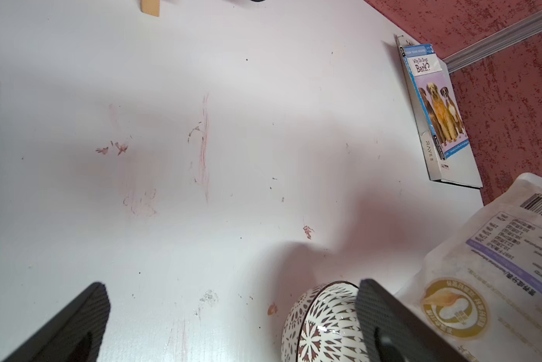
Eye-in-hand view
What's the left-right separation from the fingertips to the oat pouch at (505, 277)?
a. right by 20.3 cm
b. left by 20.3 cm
a.
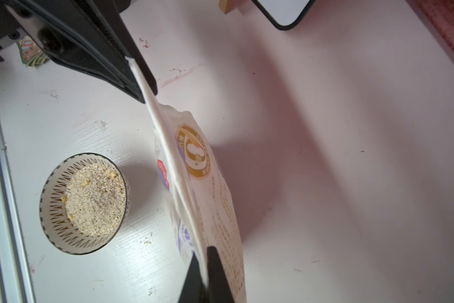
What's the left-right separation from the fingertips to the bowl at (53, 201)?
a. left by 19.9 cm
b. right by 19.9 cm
a.
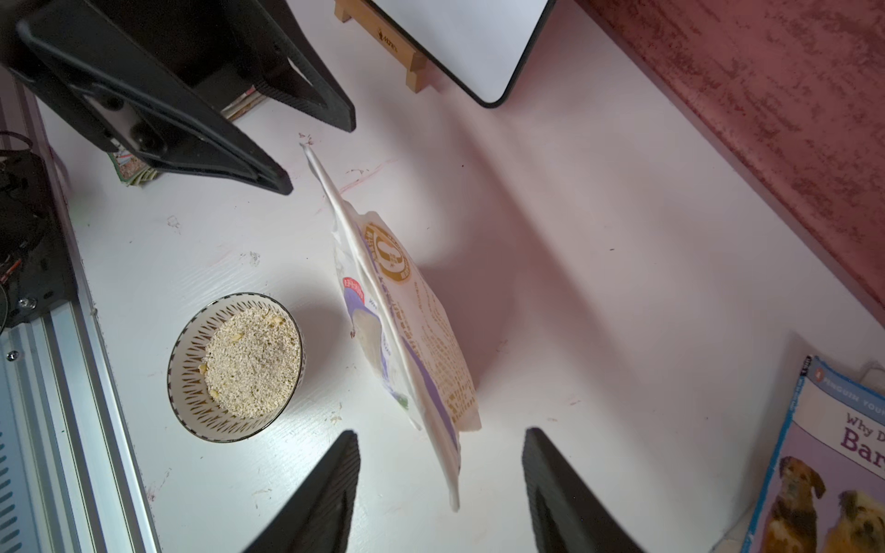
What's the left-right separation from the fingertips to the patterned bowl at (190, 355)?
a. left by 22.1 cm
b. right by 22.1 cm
a.
